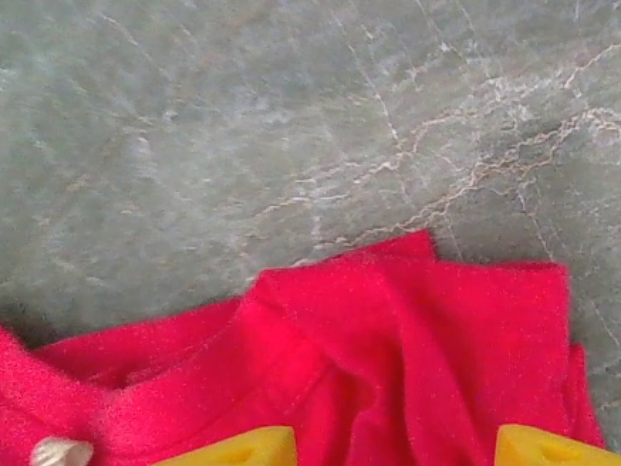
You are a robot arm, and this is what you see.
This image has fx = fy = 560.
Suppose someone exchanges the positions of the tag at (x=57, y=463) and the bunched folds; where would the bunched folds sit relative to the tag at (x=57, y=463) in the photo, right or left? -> left
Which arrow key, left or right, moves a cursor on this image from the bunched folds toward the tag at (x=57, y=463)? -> left
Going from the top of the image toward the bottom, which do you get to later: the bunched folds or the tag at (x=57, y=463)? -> the tag
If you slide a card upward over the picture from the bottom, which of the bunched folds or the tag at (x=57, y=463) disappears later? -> the bunched folds
